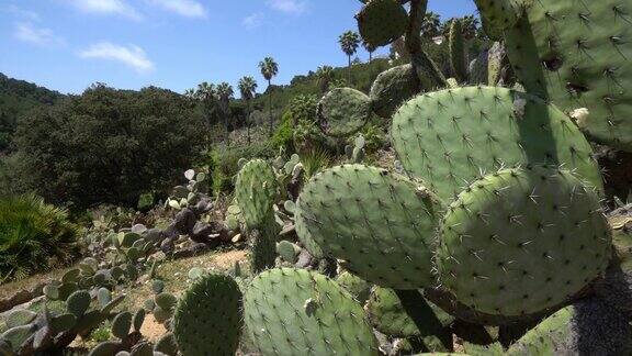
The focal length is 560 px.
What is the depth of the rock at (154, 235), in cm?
832.0
